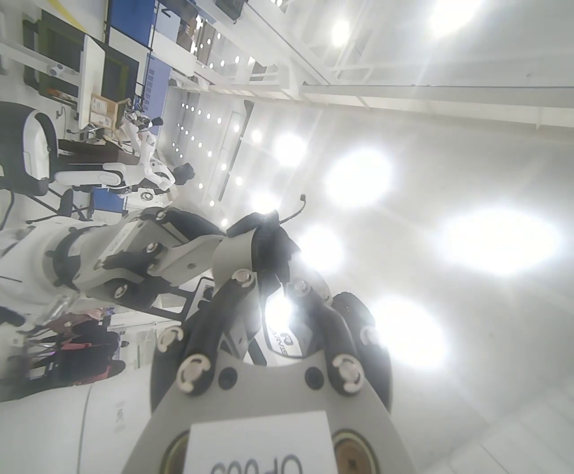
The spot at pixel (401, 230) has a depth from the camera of 305 cm.
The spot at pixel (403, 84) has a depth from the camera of 308 cm.
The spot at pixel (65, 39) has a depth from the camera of 206 cm.
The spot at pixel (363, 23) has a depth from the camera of 346 cm.
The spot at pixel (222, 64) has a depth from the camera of 597 cm.
